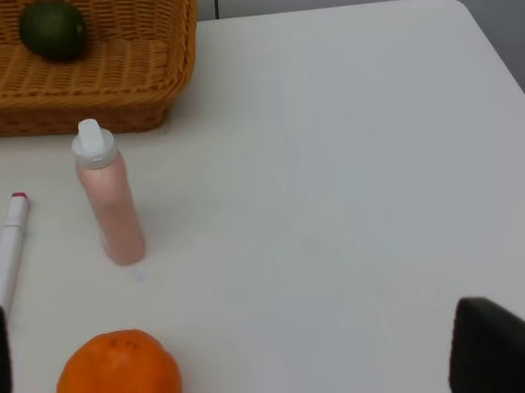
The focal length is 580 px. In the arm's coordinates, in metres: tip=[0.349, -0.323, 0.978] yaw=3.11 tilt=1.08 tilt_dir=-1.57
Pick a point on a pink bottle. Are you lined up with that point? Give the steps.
Pink bottle: at (107, 200)
Where the gripper would land if it went straight down: below the image
Error right in the image ≈ -0.084 m
Error up in the image ≈ 0.178 m
Image right, in the arm's axes = (cos(yaw), sin(yaw)) = (cos(3.11), sin(3.11)) = (-1.000, 0.032)
Image up, in the arm's axes = (-sin(yaw), cos(yaw)) = (-0.032, -1.000)
Move = error right · image right + error up · image up = -0.084 · (-1.000, 0.032) + 0.178 · (-0.032, -1.000) = (0.078, -0.181) m
New position = tip + move = (0.349, -0.323) + (0.078, -0.181) = (0.427, -0.504) m
Distance to move = √(0.078² + (-0.181)²) = 0.197 m
Lined up (within 0.02 m)? 0.197 ≥ 0.02, so no
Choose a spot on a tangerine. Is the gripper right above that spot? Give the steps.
Tangerine: at (119, 372)
Where the gripper would land if it went straight down: below the image
Error right in the image ≈ -0.072 m
Error up in the image ≈ 0.079 m
Image right, in the arm's axes = (cos(yaw), sin(yaw)) = (cos(3.11), sin(3.11)) = (-1.000, 0.032)
Image up, in the arm's axes = (-sin(yaw), cos(yaw)) = (-0.032, -1.000)
Move = error right · image right + error up · image up = -0.072 · (-1.000, 0.032) + 0.079 · (-0.032, -1.000) = (0.069, -0.081) m
New position = tip + move = (0.349, -0.323) + (0.069, -0.081) = (0.418, -0.404) m
Distance to move = √(0.069² + (-0.081)²) = 0.106 m
Lined up (within 0.02 m)? 0.106 ≥ 0.02, so no
